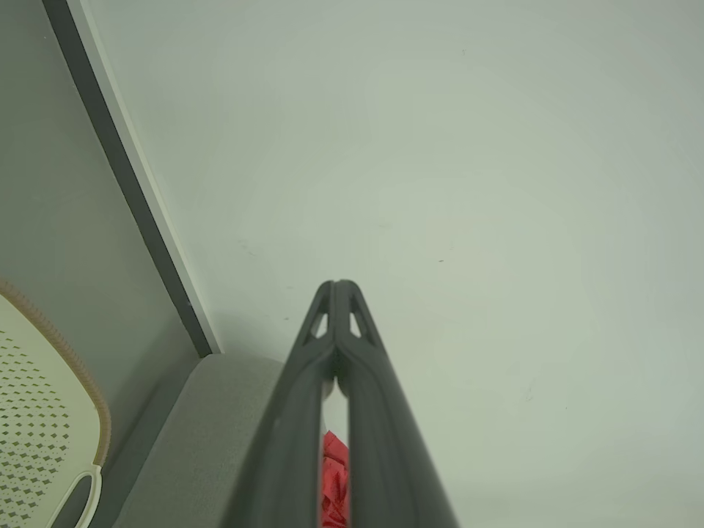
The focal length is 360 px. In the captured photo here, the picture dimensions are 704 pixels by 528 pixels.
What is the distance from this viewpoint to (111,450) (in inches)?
22.54

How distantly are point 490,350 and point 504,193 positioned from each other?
32.3 centimetres

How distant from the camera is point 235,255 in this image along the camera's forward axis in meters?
0.68

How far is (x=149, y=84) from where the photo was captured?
52.6 cm

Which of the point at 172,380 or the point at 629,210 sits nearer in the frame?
the point at 629,210

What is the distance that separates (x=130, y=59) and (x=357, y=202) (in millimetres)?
411

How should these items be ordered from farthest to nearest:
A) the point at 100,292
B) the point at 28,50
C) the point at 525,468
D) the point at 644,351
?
the point at 525,468 > the point at 644,351 > the point at 100,292 > the point at 28,50

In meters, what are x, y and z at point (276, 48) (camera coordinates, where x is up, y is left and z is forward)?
(0.312, 0.108, 0.510)

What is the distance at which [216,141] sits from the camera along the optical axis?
1.879 feet

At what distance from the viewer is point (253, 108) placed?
1.806 ft

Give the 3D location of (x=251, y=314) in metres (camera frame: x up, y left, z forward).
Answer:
(-0.110, 0.217, 0.756)

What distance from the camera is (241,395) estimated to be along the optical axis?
662 mm

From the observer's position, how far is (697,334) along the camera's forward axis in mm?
654

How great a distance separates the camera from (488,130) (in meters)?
0.55

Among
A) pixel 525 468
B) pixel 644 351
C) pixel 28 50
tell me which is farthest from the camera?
pixel 525 468

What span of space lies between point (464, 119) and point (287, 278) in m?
0.42

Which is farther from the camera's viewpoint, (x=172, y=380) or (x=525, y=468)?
(x=525, y=468)

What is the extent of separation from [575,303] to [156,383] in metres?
0.84

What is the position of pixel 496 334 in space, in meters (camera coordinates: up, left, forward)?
(-0.138, -0.284, 0.700)

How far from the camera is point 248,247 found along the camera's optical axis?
67.2cm

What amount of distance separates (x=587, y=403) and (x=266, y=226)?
0.78 metres

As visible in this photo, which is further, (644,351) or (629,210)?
(644,351)

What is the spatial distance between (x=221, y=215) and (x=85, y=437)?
1.303ft
